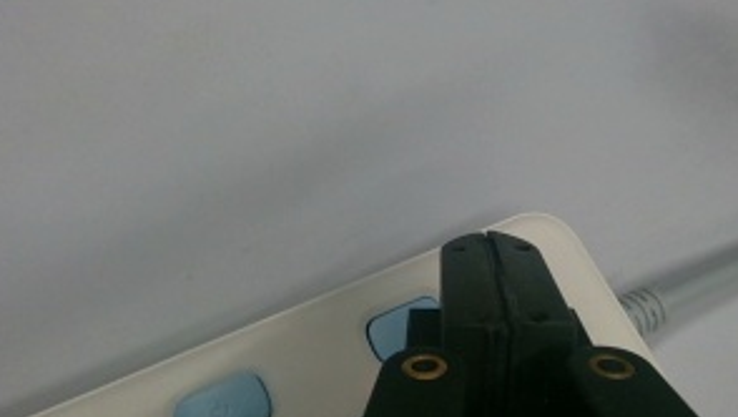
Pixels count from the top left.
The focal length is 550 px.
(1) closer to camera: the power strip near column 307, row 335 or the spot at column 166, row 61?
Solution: the power strip near column 307, row 335
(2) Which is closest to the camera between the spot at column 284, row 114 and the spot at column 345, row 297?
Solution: the spot at column 345, row 297
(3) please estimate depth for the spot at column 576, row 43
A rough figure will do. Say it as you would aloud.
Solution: eight inches
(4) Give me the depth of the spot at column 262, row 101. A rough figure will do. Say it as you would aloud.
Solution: seven inches
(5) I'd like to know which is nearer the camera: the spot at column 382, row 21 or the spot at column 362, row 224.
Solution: the spot at column 362, row 224
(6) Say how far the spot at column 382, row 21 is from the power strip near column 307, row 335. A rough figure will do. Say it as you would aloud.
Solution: five inches
